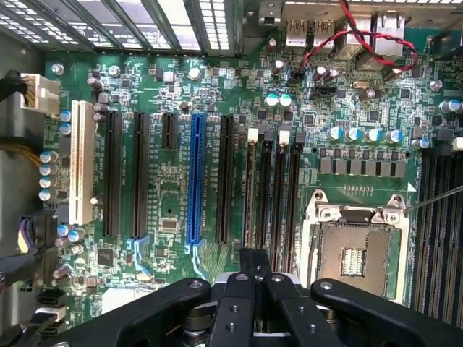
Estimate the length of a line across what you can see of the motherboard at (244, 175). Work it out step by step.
Actual size ≈ 27.2 cm
Endpoints: (44, 188), (420, 164)
Size in the image = √((420 - 44)² + (188 - 164)²) = 377 px
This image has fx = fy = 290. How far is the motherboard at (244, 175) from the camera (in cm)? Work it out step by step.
Depth = focal length × actual size / size in the image = 290 × 27.2 / 377 = 20.9 cm
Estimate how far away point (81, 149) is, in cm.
19.4
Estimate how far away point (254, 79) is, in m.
0.203
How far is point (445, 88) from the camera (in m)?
0.199
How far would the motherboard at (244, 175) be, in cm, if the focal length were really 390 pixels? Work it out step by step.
Depth = focal length × actual size / size in the image = 390 × 27.2 / 377 = 28.1 cm
